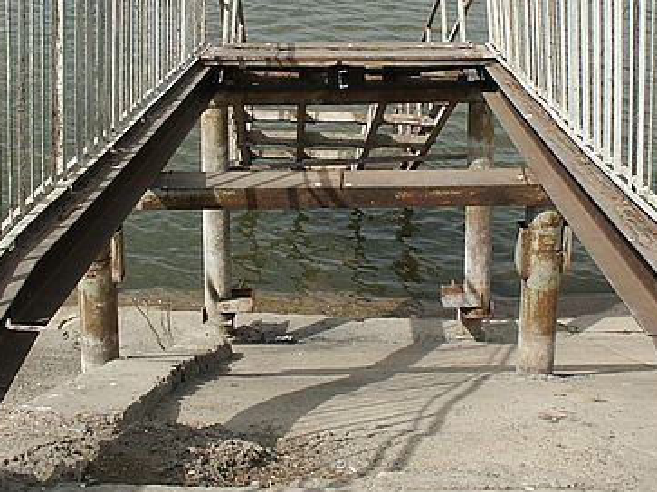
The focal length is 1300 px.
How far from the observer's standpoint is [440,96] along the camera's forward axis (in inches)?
415

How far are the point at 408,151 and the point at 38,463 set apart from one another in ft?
29.3

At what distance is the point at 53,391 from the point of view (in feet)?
26.0

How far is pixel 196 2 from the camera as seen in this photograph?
32.7 ft

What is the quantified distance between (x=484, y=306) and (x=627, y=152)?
238 inches

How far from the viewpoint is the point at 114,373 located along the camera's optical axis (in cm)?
836

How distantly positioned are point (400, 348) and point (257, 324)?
162 centimetres

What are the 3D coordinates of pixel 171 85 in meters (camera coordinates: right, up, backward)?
(-1.06, 1.08, -8.80)

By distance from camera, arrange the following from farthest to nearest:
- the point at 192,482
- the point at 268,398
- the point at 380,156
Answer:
the point at 380,156 → the point at 268,398 → the point at 192,482

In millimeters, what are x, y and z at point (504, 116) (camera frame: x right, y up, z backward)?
(1255, 923, -9175)

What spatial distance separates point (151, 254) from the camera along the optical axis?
50.0 ft

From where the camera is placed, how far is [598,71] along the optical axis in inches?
255

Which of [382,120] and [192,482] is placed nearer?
[192,482]

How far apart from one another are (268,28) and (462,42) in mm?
9602

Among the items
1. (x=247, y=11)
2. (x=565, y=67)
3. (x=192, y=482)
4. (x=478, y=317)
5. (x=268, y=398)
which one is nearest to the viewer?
(x=192, y=482)

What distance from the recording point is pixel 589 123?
269 inches

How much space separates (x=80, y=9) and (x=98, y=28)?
28 cm

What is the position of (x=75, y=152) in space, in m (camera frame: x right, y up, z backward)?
(-1.27, 0.48, -6.64)

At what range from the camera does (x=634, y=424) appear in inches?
293

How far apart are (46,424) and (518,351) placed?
14.1 feet

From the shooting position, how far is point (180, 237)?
15680 mm

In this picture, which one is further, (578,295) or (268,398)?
(578,295)
